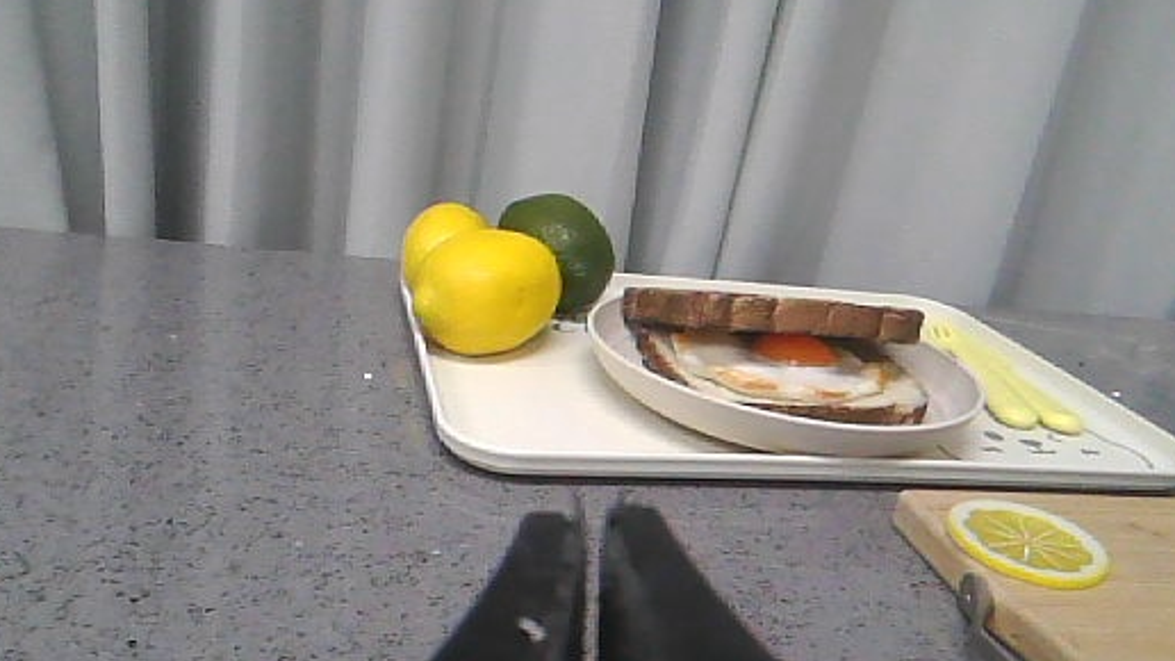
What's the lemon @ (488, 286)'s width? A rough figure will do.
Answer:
About 8 centimeters, judging by the image.
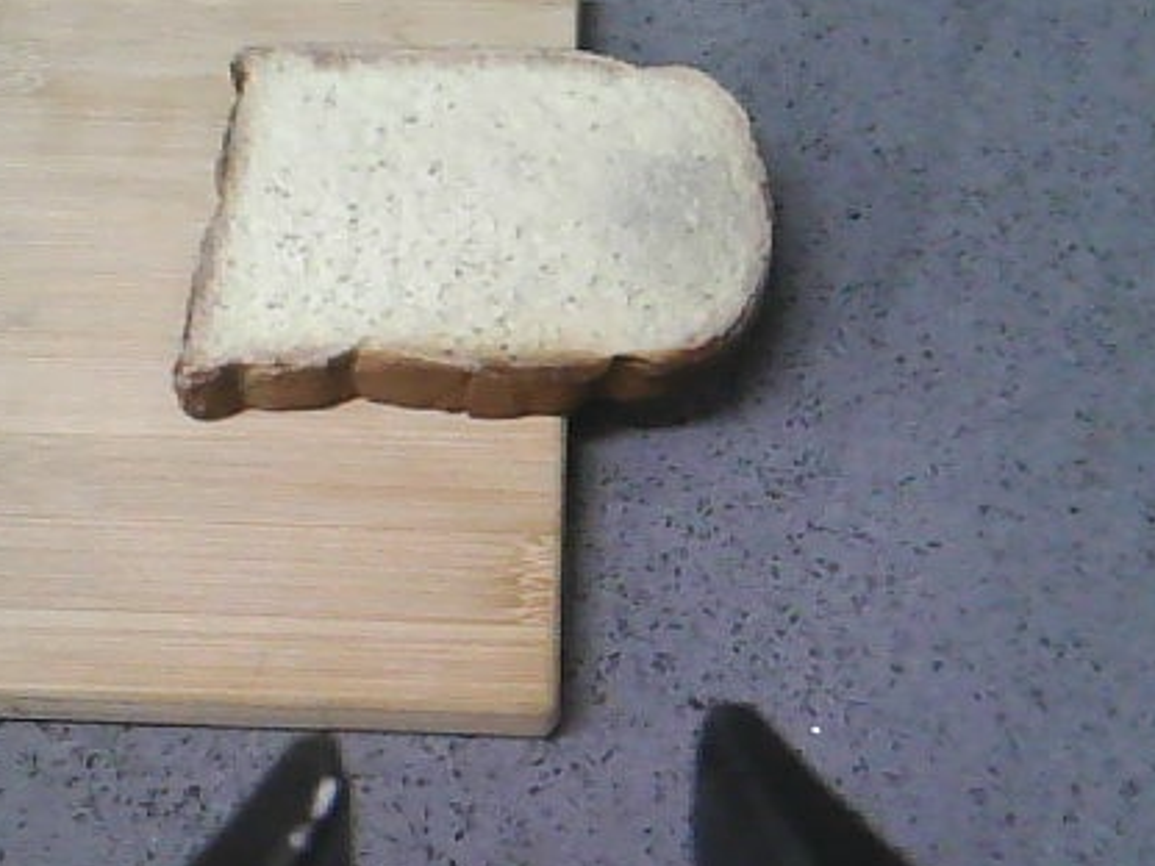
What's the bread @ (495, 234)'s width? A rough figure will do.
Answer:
About 14 centimeters, judging by the image.
